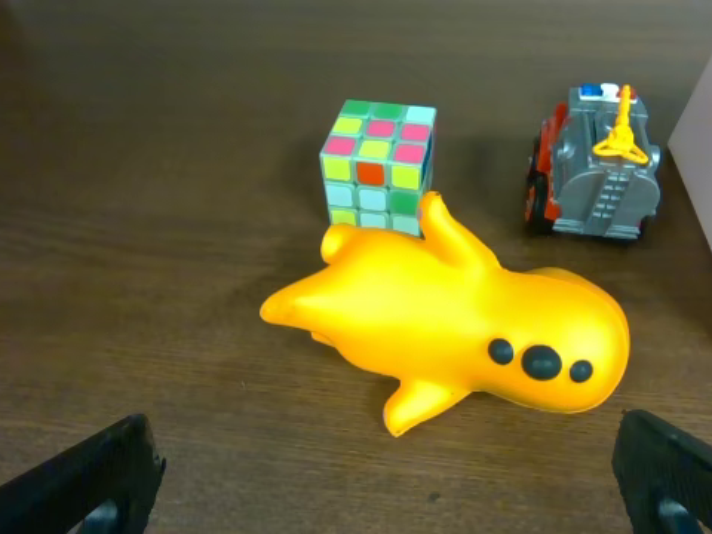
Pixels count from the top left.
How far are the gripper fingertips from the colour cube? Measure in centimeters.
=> 19.1
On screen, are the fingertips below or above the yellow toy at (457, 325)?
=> below
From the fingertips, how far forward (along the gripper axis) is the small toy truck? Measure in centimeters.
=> 15.5
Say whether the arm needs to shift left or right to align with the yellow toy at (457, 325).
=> right
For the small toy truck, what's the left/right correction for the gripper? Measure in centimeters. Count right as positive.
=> +9.5
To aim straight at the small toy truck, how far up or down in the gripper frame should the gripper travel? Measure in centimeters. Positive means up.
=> +1.6
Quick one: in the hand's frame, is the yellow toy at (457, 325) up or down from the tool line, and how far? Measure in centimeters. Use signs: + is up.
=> -3.0
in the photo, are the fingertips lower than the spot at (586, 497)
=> no
